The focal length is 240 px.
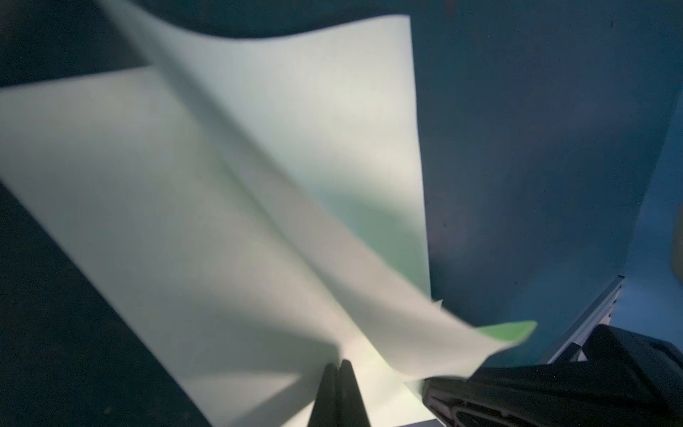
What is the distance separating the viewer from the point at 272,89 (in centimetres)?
5.9

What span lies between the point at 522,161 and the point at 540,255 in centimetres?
9.2

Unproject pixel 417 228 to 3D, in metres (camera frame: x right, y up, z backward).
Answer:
(0.033, -0.001, -0.100)

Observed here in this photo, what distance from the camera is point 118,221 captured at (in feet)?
0.168

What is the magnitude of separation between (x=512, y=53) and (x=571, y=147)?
10.2 cm

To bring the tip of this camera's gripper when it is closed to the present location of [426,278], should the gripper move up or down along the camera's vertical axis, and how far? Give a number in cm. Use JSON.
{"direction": "up", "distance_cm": 2.7}

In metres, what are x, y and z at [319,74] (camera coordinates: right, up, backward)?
(-0.005, 0.038, -0.064)

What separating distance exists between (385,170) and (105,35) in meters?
0.072

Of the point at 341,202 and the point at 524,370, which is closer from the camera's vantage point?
the point at 341,202

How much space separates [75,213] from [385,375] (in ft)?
0.391

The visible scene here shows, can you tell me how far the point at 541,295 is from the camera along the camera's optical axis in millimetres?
211

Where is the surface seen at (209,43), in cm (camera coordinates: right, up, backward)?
(-2.8, 3.7, -5.1)

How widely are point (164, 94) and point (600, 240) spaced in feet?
1.312

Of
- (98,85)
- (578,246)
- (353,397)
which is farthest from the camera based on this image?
(578,246)

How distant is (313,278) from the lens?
0.257 feet

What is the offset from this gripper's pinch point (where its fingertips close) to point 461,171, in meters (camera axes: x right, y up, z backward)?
(0.056, 0.073, -0.013)

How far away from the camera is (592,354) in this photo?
12.6 centimetres

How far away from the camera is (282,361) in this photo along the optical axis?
80mm

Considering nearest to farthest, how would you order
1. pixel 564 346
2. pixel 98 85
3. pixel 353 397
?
pixel 98 85, pixel 353 397, pixel 564 346

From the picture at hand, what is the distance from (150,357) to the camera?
6.1cm

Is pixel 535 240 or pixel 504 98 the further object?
pixel 535 240

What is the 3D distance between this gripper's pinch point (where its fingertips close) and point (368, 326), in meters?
0.019

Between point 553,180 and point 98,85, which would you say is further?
point 553,180

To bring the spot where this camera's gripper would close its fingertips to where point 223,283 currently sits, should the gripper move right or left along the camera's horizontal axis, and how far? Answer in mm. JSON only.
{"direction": "left", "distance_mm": 30}

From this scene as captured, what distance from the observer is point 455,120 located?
0.097 metres

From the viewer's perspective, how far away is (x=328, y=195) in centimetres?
7.3

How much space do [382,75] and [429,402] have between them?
0.141m
